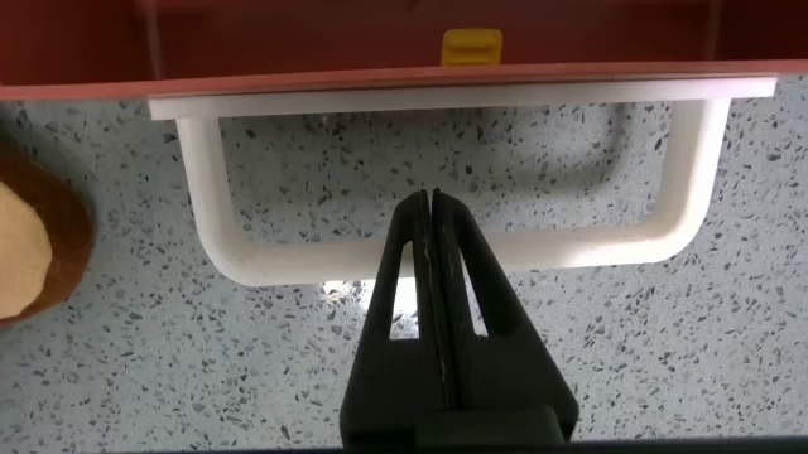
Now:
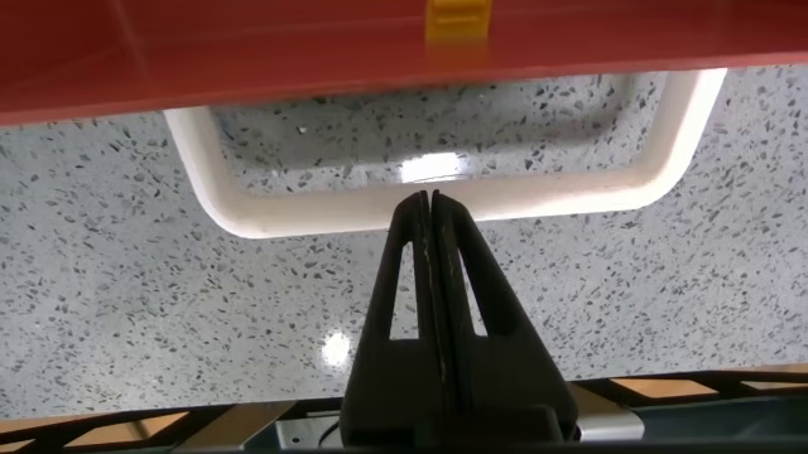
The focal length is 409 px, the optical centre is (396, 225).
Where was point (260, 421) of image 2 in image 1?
out of view
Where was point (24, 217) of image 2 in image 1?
out of view
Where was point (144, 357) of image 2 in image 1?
out of view
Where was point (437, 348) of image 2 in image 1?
on the gripper
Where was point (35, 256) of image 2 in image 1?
out of view
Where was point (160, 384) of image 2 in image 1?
out of view
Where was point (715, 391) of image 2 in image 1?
out of view
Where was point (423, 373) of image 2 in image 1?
on the gripper
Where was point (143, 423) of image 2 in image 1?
out of view
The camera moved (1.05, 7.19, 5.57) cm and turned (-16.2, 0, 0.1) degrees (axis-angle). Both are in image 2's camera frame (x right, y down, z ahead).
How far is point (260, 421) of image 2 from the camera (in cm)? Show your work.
Match in image 1: out of view, so can't triangulate
Depth: about 31.4 cm
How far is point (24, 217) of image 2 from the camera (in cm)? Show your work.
Match in image 1: out of view, so can't triangulate
Depth: about 15.4 cm
